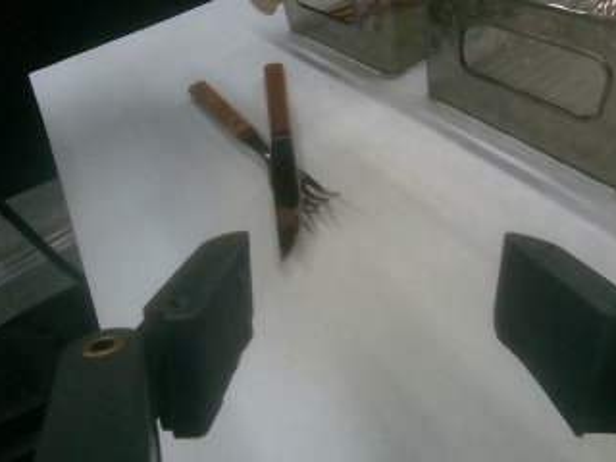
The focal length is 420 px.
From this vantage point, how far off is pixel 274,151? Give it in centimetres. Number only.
26.5
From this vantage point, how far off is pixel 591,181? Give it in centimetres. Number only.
20.1
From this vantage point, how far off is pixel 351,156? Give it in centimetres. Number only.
25.7
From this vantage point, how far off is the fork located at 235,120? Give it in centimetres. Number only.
29.4
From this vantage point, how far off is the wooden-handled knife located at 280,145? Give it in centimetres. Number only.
26.8
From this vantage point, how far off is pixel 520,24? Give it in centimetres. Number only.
18.7
